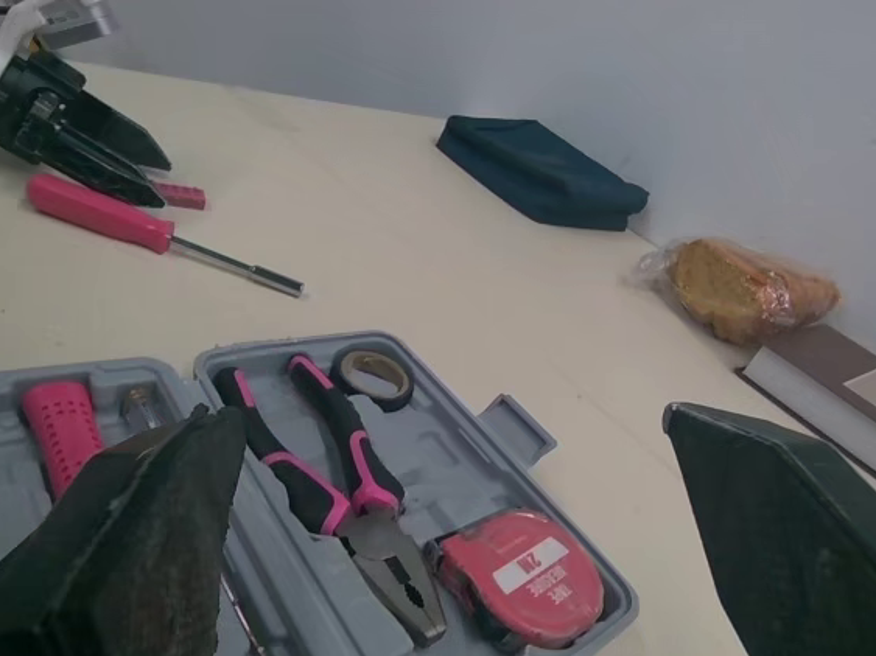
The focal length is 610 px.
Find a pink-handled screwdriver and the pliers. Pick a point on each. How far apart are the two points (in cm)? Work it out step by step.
Pink-handled screwdriver: pixel (53, 195), depth ≈ 35.9 cm
Pliers: pixel (386, 555), depth ≈ 23.2 cm
Difference in the image plane ≈ 26.9 cm
Depth difference = 35.9 − 23.2 = 12.7 cm
Distance = √(difference in the image plane² + depth difference²) = √(26.9² + 12.7²) = 29.7 cm
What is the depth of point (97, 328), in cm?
30.2
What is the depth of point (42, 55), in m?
0.373
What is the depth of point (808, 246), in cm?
65.7
